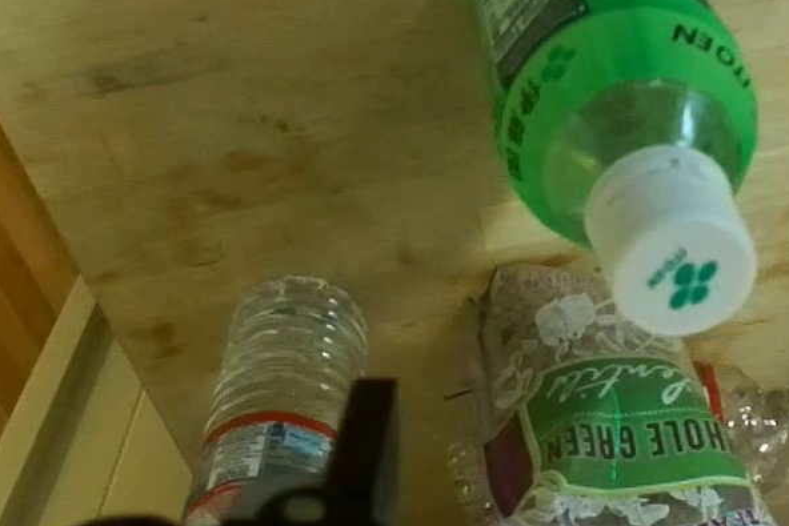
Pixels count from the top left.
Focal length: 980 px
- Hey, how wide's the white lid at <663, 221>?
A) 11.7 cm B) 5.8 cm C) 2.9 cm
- C) 2.9 cm
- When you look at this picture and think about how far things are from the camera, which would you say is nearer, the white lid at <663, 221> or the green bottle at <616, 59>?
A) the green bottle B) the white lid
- B) the white lid
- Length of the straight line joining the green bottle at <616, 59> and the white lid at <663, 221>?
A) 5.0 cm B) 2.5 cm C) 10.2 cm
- A) 5.0 cm
